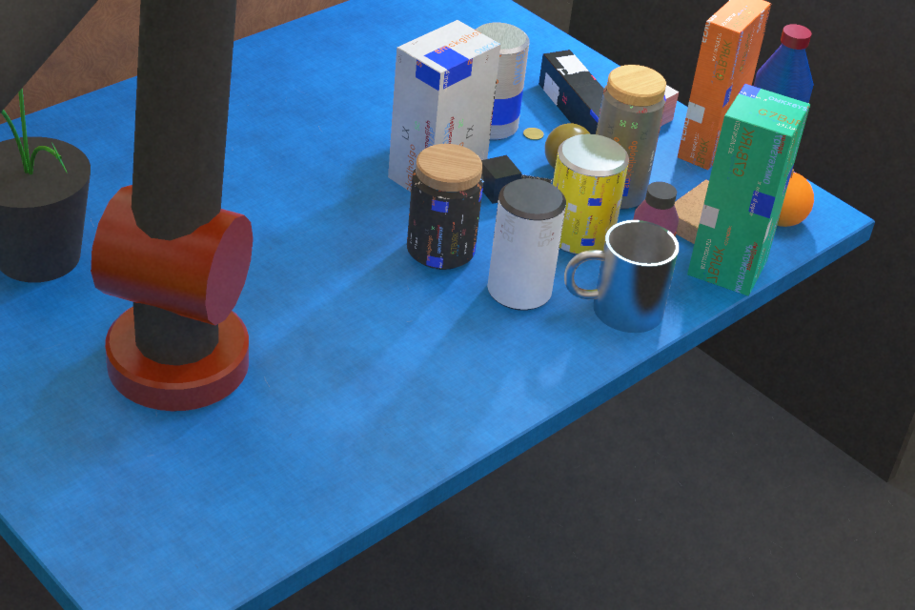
Distance (the spot at x=703, y=543, the box at x=747, y=188): 0.77 m
the jar at x=444, y=206 depth from viewpoint: 1.52 m
the spot at x=26, y=483-the box at x=747, y=188 closer to camera: the spot at x=26, y=483
viewer distance to the spot at x=703, y=543: 2.14 m
range to the spot at x=505, y=150: 1.76 m
closest to lens, the spot at x=744, y=515 or the spot at x=608, y=195: the spot at x=608, y=195
the spot at x=458, y=266 camera distance: 1.58 m
camera range to the spot at x=466, y=187: 1.52 m
